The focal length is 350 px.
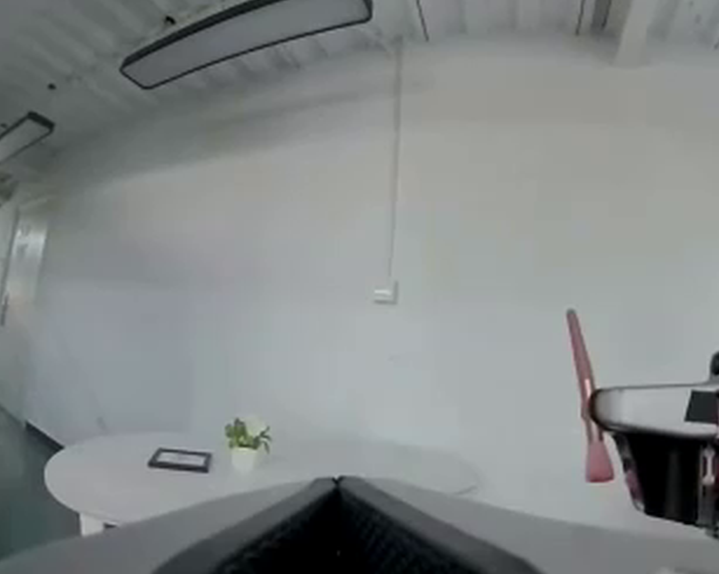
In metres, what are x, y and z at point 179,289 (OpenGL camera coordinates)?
(-0.994, -0.005, -1.817)

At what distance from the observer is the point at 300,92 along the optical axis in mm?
1804

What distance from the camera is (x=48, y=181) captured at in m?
2.72

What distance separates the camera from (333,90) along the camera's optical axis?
1.74m

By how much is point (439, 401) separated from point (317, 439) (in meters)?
0.54

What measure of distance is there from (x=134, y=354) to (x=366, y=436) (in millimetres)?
1475

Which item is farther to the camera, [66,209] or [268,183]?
[66,209]

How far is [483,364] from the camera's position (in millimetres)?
1275

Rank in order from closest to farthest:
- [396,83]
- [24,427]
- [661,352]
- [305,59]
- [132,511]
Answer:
[132,511] → [661,352] → [396,83] → [305,59] → [24,427]

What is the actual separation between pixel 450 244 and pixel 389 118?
694 mm

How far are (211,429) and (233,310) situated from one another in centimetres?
61.3

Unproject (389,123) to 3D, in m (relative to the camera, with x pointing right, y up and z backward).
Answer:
(0.146, 0.772, -1.592)

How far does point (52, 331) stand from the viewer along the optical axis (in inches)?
87.95

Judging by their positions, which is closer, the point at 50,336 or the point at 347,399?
the point at 347,399

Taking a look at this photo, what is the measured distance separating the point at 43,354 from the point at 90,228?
1.14 meters

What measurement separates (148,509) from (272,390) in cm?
96.8

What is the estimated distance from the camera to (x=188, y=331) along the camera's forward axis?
1743 mm

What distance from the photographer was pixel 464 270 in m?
1.36

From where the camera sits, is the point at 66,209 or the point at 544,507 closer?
the point at 544,507

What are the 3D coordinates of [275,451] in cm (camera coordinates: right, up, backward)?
(-26.1, -51.2, -101.6)

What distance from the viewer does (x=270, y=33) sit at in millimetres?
1207

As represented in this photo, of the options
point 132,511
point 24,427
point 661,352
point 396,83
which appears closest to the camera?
point 132,511

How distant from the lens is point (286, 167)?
1725mm
